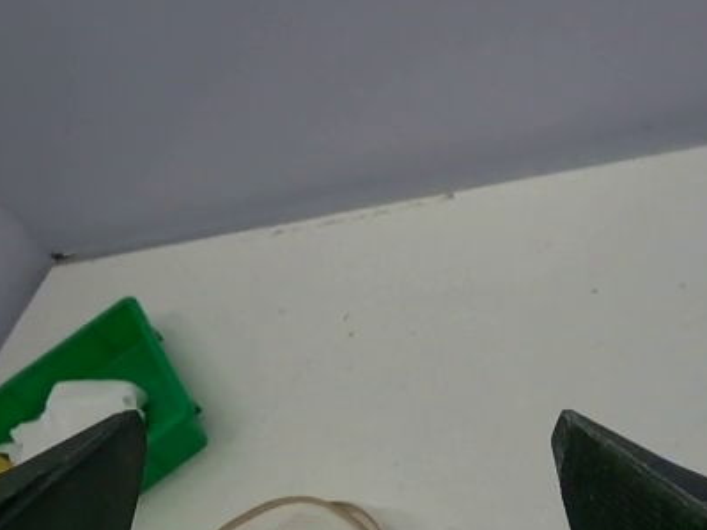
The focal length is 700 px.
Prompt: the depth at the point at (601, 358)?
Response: 59.7 centimeters

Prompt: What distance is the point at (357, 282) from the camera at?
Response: 79.1 centimeters

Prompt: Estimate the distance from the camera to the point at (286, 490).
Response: 62.2 centimeters

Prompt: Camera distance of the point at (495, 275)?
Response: 71.5 centimeters

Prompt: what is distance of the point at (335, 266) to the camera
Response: 82.4 centimeters

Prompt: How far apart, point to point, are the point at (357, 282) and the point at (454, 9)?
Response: 30.1 centimeters

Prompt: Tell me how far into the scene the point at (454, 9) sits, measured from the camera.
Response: 72.1 centimeters

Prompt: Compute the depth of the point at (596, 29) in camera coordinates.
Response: 70.8 centimeters

